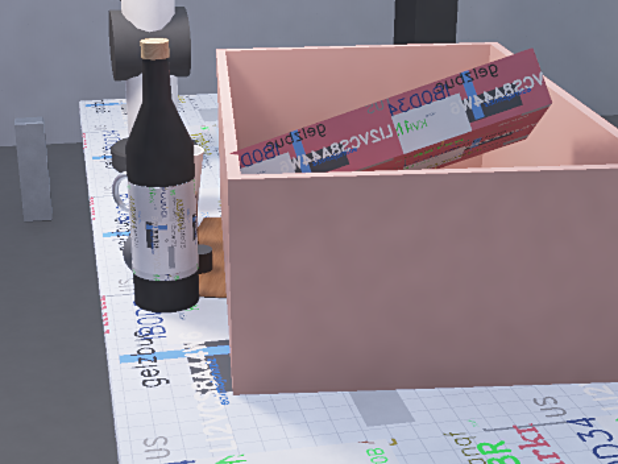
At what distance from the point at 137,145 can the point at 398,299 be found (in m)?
0.337

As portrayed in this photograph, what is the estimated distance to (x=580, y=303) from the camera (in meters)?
1.027

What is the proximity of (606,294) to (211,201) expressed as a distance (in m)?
0.696

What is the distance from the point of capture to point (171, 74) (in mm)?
1657

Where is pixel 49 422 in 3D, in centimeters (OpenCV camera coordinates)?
(-62.1, 45.6, 249.6)

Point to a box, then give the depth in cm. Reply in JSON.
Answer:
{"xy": [417, 125], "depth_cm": 100.9}

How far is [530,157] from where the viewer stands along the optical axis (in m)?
1.359

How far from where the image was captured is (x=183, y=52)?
5.344 ft

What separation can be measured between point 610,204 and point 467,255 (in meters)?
0.137

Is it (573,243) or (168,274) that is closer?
(573,243)

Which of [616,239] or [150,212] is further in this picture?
[150,212]

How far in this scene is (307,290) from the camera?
99.4cm

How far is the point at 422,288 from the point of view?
1.005m

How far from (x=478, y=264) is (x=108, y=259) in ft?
1.781

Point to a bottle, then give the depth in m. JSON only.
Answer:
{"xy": [161, 194], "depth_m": 1.146}

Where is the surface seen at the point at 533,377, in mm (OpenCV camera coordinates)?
(218, 142, 1050)

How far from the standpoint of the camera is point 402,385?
1040mm

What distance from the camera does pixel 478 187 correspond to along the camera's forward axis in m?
0.975
